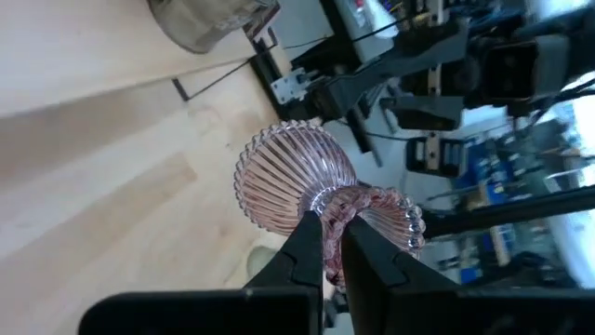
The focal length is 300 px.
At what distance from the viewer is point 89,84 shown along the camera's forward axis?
20.4 centimetres

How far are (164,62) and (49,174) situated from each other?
16.3 centimetres

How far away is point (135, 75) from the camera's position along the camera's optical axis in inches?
9.24

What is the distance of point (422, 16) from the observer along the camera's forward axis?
262 mm

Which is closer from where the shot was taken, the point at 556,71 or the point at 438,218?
the point at 556,71

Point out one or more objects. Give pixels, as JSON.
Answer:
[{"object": "pinkish glass holder", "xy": [320, 201]}]

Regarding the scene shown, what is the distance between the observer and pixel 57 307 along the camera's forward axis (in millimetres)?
269

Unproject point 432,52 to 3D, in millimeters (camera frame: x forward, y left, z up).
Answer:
(235, -105, 93)

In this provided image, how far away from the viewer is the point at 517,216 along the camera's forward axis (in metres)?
0.602

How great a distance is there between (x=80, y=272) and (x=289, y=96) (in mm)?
515

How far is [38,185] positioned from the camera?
0.283 meters

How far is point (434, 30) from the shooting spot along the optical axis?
24.2 cm

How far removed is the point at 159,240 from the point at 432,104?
13.23 inches

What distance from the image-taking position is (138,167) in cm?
36.9

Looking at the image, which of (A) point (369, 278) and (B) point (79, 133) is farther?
(B) point (79, 133)

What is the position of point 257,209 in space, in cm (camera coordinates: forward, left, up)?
(13.6, 1.9, -1.8)

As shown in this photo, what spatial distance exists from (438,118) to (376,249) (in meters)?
0.227
